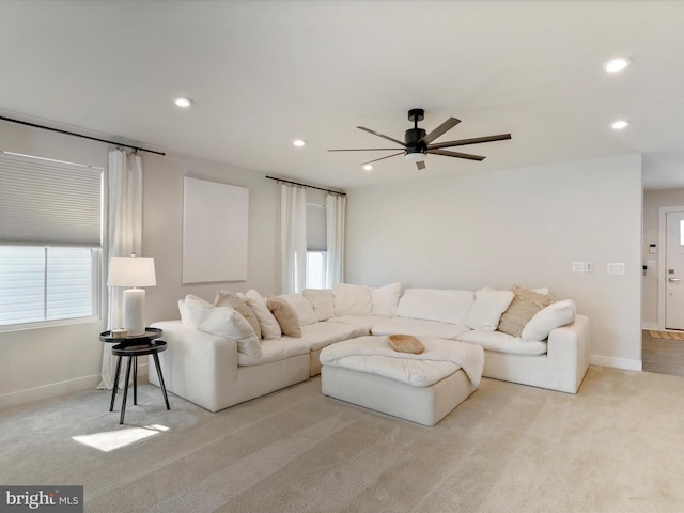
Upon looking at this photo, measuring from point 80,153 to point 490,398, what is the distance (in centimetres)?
454

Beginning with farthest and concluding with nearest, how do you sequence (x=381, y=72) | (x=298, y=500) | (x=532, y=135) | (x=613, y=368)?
1. (x=613, y=368)
2. (x=532, y=135)
3. (x=381, y=72)
4. (x=298, y=500)

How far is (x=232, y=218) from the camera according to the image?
16.4ft

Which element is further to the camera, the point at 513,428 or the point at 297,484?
the point at 513,428

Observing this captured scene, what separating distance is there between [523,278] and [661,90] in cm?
283

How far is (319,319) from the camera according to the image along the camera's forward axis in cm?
517

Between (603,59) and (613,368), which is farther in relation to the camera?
(613,368)

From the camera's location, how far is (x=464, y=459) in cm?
242

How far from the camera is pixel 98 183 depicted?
12.6 ft

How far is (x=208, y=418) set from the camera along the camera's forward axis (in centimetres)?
301

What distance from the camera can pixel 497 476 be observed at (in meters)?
2.23

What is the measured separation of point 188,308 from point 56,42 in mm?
2246

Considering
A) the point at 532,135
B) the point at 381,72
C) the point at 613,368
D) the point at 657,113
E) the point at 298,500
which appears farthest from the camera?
the point at 613,368

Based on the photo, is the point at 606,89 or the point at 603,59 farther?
the point at 606,89

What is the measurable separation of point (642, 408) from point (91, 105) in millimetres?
5248

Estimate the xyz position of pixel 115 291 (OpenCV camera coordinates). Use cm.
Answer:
(-228, 35, 383)

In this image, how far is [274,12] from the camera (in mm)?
1857

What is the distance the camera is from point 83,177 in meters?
3.73

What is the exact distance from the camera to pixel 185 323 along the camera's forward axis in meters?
3.77

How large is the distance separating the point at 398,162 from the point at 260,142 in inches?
71.6

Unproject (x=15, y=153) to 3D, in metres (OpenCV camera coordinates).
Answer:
(-2.85, -0.90, 3.30)

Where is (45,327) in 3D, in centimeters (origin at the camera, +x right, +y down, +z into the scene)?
(-275, 66, 352)

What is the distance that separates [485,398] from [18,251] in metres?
4.40
